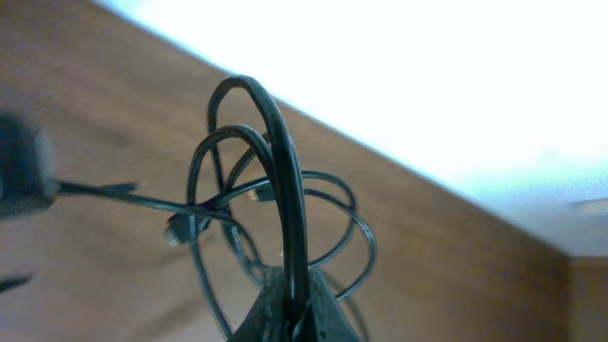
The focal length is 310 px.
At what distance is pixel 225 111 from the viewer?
0.431 m

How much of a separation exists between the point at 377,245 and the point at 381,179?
0.105m

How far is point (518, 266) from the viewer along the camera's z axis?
56.1 cm

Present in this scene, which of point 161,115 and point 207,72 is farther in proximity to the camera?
point 207,72

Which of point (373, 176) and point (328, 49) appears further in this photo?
point (373, 176)

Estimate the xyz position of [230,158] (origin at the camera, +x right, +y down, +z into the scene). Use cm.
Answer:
(-9.6, -1.6, 41.6)

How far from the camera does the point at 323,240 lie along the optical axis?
0.440 meters

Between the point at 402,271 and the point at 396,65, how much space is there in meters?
0.305

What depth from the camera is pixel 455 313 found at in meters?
0.491

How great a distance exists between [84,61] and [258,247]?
322 millimetres

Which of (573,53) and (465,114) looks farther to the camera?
(465,114)

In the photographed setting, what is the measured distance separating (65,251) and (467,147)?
0.524 meters

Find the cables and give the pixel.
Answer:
[275, 180]

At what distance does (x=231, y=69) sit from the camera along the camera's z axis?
0.449 m

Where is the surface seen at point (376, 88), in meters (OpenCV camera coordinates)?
(0.098, -0.105, 0.398)

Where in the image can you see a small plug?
(176, 228)

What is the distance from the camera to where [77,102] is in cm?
36.9

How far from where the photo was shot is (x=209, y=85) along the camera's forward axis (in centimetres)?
43.2

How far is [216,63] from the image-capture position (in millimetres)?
444
